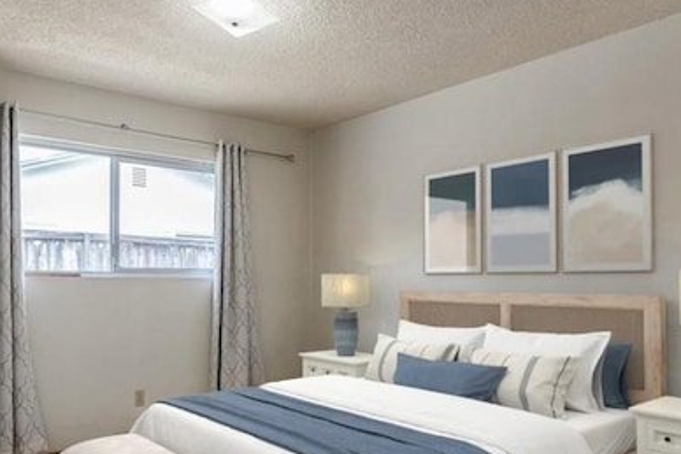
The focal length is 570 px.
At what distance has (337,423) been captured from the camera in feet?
8.13

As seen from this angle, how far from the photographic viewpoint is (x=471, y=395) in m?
3.01

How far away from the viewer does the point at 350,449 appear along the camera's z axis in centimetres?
211

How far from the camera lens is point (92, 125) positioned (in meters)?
4.09

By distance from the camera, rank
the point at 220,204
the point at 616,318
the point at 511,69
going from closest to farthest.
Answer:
the point at 616,318
the point at 511,69
the point at 220,204

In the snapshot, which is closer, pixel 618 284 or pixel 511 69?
pixel 618 284

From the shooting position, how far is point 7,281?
3.47m

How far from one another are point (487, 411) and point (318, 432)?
2.79ft

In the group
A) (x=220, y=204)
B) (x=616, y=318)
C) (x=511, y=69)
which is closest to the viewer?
(x=616, y=318)

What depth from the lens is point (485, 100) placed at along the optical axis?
13.3ft

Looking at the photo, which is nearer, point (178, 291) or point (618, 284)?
point (618, 284)

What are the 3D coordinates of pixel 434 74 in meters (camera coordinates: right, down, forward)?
(0.62, -1.02, 4.01)

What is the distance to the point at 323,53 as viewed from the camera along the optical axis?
3.59 m

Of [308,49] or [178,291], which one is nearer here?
[308,49]

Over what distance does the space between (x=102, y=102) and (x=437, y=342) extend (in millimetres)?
2951

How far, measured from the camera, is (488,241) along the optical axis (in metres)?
3.95

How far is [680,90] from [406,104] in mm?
1898

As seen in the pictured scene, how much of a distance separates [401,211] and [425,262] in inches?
19.0

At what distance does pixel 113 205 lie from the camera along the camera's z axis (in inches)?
166

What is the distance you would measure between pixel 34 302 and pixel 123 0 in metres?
2.11

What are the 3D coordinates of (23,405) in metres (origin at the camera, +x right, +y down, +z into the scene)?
(-2.07, 1.17, 3.45)

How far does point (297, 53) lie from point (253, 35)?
1.16 ft

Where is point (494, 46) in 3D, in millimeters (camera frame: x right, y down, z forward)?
(893, -1055, 3565)
